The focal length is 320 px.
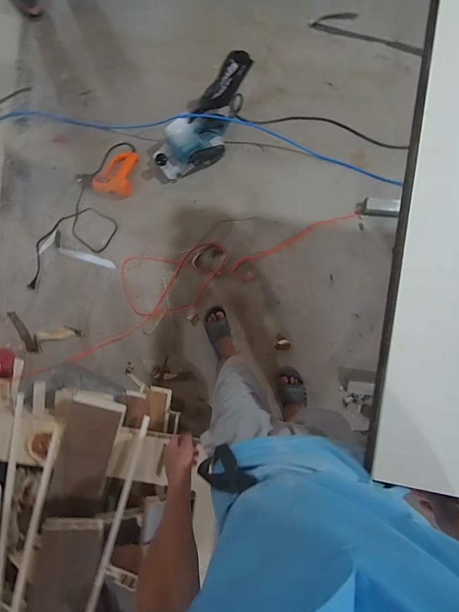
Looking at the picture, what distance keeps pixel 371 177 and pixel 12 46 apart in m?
1.863

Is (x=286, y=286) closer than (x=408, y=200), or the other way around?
(x=408, y=200)

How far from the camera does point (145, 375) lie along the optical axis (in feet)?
4.665

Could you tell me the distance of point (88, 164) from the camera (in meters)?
1.467

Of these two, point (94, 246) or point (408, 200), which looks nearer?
point (408, 200)

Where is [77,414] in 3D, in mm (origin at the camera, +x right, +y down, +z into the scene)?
(-434, 310, 902)

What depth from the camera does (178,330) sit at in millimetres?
1420

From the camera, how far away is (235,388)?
0.774 metres

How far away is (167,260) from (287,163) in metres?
0.687

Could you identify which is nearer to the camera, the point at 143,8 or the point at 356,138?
the point at 356,138

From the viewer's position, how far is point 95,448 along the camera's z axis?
3.115 ft

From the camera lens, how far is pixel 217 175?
1438 millimetres

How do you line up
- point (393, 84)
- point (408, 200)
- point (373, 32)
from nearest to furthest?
point (408, 200) < point (393, 84) < point (373, 32)

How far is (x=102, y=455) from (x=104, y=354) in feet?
1.849

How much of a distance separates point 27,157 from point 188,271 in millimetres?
987

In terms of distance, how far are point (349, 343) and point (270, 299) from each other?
1.259 feet

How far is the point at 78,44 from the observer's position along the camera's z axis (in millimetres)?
1542

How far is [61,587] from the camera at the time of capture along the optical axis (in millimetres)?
897

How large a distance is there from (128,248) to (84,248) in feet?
0.690

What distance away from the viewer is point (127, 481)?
3.089 ft

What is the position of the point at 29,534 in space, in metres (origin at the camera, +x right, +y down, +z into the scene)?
(-0.573, 0.654, 0.909)

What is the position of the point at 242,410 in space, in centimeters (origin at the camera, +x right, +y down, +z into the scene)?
(2.7, 22.4, 68.3)

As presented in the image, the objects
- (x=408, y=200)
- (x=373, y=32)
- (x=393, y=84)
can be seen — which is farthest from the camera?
(x=373, y=32)
